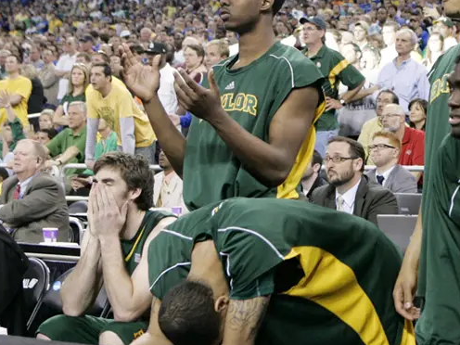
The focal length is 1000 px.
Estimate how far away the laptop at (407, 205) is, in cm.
626.6
